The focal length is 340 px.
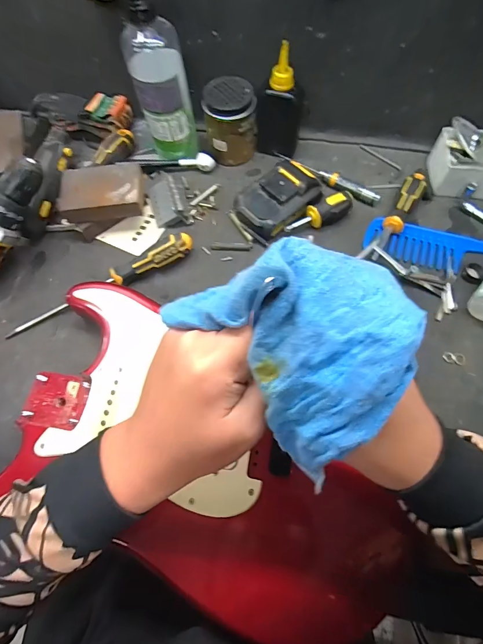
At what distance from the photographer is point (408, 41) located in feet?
1.345

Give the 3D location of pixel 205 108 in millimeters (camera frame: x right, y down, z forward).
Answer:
(-48, -287, 452)

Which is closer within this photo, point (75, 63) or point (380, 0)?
point (380, 0)

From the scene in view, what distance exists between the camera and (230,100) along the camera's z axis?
44.3 centimetres

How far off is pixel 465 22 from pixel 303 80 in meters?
0.187

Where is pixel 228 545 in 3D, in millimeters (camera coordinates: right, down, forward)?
(-21, 355, 535)

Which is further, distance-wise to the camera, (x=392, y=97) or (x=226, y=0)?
(x=392, y=97)

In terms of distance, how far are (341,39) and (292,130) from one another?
114mm

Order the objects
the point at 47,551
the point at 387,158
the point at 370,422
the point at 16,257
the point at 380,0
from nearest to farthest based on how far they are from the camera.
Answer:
1. the point at 370,422
2. the point at 47,551
3. the point at 380,0
4. the point at 16,257
5. the point at 387,158

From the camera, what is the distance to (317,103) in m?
0.489

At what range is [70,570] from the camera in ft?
0.728

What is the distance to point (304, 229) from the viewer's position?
1.519 ft

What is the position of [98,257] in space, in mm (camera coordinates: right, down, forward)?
(-199, -90, 467)

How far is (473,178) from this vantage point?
1.442 feet

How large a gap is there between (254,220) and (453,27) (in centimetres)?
31.2

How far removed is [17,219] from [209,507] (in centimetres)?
38.4

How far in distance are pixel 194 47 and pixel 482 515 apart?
579 mm

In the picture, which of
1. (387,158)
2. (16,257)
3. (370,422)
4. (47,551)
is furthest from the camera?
(387,158)

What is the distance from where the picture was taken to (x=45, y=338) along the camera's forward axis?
1.349 ft

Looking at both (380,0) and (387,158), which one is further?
(387,158)

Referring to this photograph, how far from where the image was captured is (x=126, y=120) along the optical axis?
0.522 metres

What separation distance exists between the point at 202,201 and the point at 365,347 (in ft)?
1.295

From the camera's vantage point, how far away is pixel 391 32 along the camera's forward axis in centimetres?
40.7
